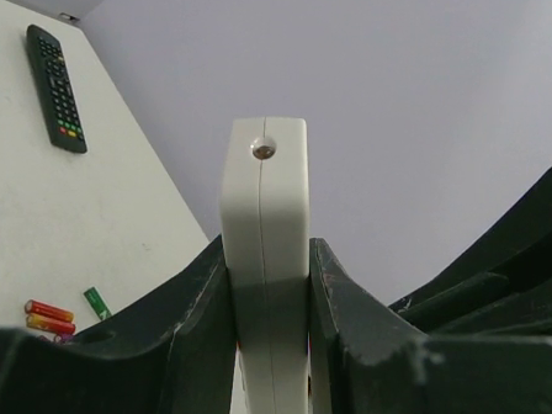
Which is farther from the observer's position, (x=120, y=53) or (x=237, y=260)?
(x=120, y=53)

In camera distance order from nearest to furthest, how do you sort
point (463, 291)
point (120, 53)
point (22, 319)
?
point (463, 291) < point (22, 319) < point (120, 53)

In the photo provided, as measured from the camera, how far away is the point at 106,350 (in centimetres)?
6.4

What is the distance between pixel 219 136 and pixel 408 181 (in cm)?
31.4

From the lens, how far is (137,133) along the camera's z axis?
0.774 m

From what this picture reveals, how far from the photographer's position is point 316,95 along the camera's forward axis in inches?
30.03

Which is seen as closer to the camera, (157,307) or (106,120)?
(157,307)

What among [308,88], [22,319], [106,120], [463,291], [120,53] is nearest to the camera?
[463,291]

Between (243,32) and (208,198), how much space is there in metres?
0.279

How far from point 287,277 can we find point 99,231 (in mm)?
484

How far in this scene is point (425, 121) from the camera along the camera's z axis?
2.392 feet

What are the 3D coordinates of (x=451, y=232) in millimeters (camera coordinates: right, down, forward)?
(270, 39, 739)

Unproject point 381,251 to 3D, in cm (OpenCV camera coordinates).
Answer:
(16.7, 7.1, 76.7)

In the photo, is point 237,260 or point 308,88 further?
point 308,88

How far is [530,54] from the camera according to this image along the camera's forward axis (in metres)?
0.685

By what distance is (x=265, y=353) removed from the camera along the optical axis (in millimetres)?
132

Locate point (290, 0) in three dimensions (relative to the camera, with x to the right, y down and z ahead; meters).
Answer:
(0.023, -0.328, 0.755)

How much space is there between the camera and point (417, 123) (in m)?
0.733

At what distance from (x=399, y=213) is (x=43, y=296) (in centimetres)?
51.6

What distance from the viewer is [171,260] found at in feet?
2.162

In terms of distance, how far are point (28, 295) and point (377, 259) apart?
1.678 feet

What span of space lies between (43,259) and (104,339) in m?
0.431

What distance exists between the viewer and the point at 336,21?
0.743 metres
